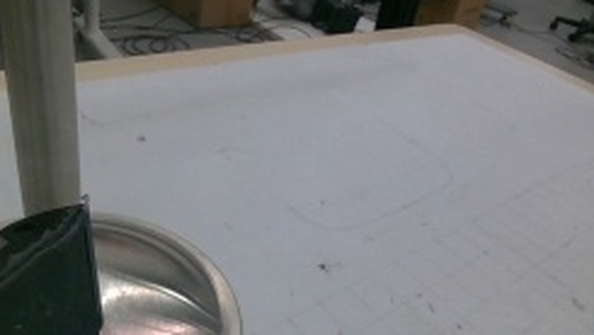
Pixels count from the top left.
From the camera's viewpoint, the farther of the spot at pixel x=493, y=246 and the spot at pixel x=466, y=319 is the spot at pixel x=493, y=246.
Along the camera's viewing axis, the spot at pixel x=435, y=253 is 0.308 m out.
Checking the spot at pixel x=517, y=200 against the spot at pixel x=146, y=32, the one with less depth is the spot at pixel x=517, y=200.
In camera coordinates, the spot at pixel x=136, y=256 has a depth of 0.258 m.
